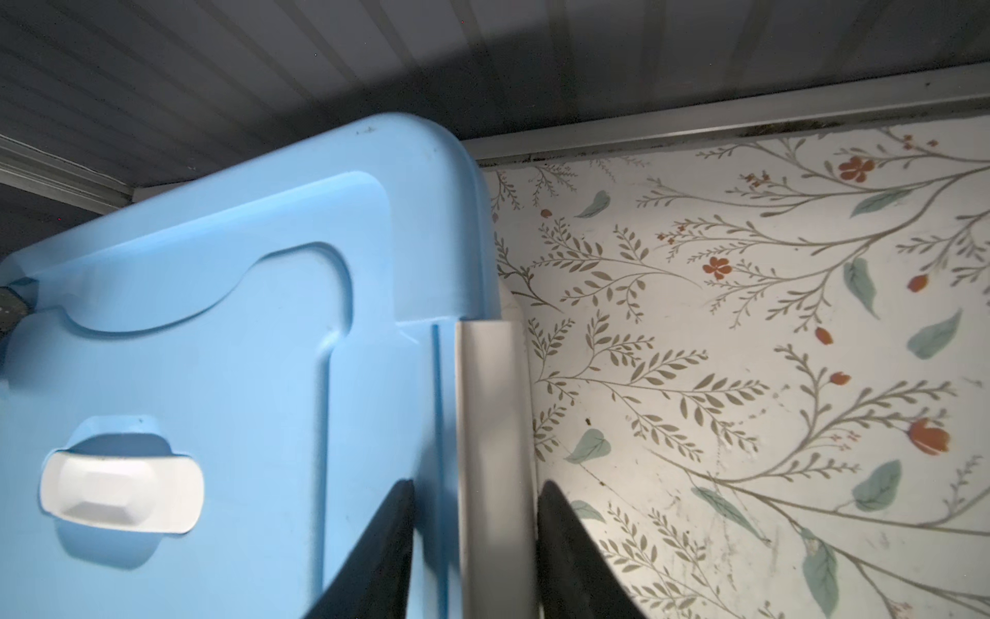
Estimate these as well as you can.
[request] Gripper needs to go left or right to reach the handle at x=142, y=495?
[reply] left
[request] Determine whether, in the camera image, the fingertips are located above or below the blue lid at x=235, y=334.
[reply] below
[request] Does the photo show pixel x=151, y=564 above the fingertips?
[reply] no
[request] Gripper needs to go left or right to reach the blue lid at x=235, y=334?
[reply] left
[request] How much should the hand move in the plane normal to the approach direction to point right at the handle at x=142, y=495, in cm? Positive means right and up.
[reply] (-12.7, -3.5)
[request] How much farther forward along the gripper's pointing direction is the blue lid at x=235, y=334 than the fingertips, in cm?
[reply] 5.0
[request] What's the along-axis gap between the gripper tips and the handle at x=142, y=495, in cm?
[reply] 2.7
